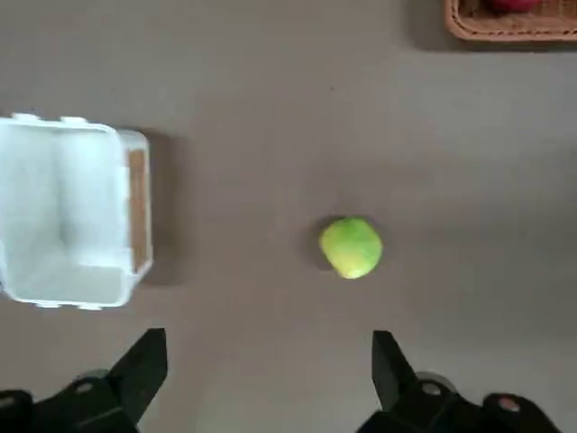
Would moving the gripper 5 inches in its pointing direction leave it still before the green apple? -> yes
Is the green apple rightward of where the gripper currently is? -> yes
